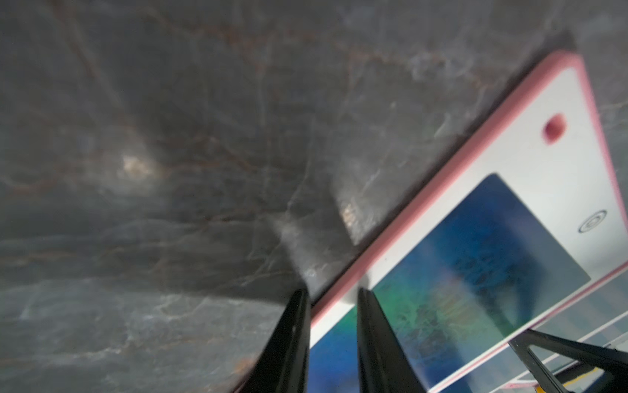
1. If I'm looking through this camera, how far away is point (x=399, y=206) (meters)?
0.077
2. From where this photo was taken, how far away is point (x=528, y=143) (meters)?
0.070
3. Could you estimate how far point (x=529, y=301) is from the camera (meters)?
0.141
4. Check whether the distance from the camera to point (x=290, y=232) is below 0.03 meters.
No
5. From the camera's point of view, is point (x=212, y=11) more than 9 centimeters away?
No
